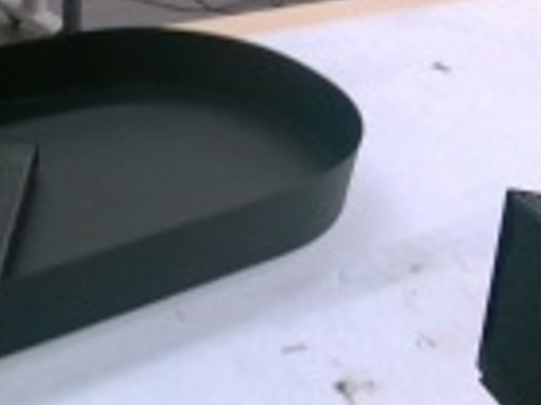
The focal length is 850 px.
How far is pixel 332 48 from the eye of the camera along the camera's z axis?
1.647ft

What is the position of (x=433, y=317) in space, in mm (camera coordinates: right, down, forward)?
(54, 40, 303)

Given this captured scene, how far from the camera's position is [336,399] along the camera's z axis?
26.1 cm

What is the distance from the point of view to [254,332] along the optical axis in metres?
0.280

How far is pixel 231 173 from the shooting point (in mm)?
362

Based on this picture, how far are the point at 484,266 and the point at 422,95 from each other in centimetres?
15.0

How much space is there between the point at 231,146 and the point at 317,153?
0.038m

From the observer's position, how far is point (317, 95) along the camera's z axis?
384 millimetres

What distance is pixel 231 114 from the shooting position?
406mm

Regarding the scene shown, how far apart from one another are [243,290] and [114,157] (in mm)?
96

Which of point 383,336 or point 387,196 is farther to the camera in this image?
point 387,196

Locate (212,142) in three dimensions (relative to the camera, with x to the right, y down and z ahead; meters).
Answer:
(-0.027, -0.027, 0.382)

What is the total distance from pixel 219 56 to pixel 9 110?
104mm

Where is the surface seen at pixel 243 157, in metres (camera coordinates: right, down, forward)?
(-0.013, -0.019, 0.375)

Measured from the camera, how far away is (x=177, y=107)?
40.5cm

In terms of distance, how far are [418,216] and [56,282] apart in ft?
0.553

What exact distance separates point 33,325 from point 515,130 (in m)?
0.282

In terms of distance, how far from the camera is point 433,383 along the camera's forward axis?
27.5 centimetres

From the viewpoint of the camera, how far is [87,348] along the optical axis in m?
0.259
